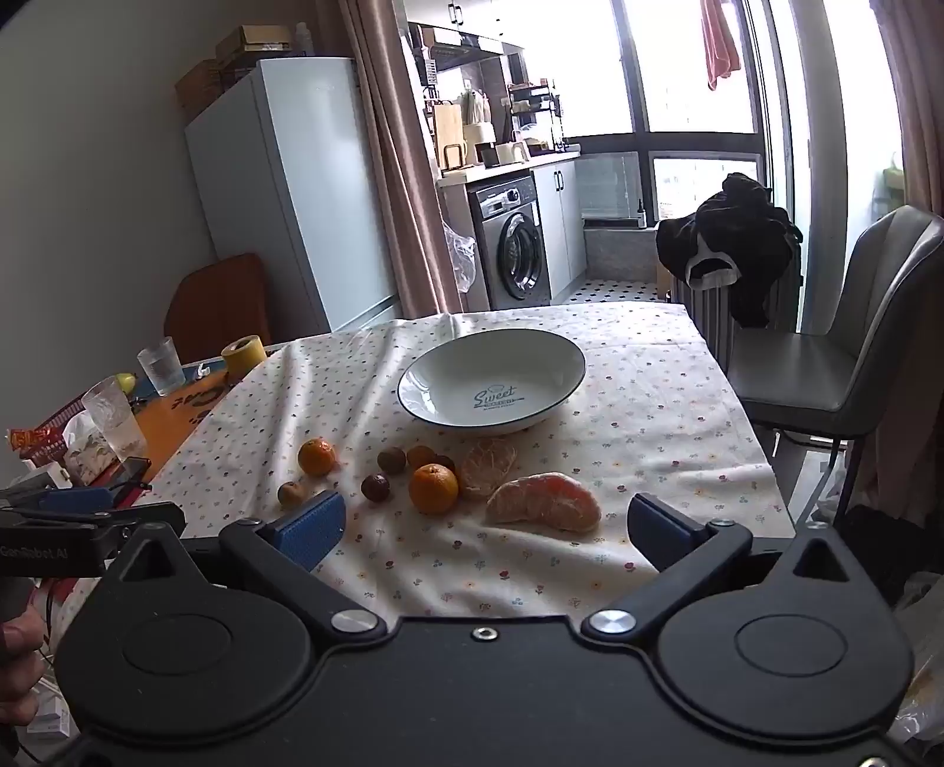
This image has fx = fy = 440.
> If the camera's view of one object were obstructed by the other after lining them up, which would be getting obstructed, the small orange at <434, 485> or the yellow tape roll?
the yellow tape roll
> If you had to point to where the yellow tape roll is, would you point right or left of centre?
left
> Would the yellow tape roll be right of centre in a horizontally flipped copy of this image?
yes
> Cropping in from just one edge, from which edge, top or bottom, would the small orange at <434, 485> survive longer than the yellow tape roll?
top
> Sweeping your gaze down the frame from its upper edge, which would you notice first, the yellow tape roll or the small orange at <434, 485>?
the yellow tape roll
